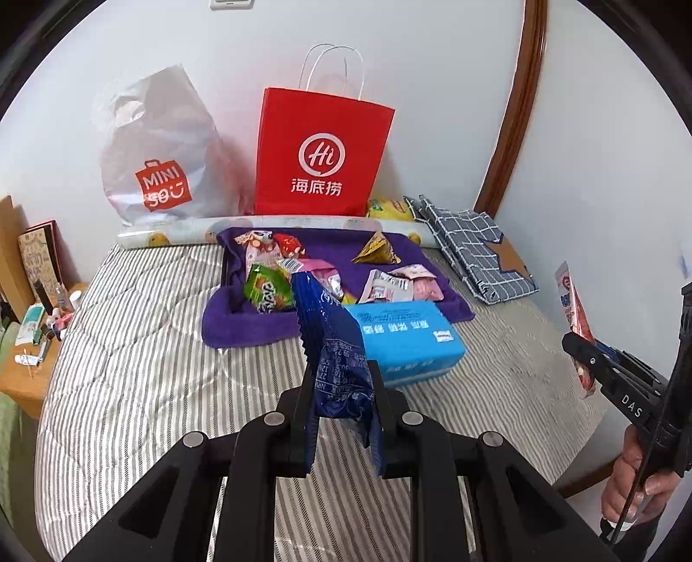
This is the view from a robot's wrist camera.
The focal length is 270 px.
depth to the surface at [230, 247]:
36.1 centimeters
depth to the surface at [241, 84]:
36.9 centimeters
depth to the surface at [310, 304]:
10.3 centimeters
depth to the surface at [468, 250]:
48.8 centimeters
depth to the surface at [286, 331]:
28.8 centimeters
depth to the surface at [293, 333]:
29.3 centimeters
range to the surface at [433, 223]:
55.3 centimeters
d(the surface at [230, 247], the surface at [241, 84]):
35.5 centimeters
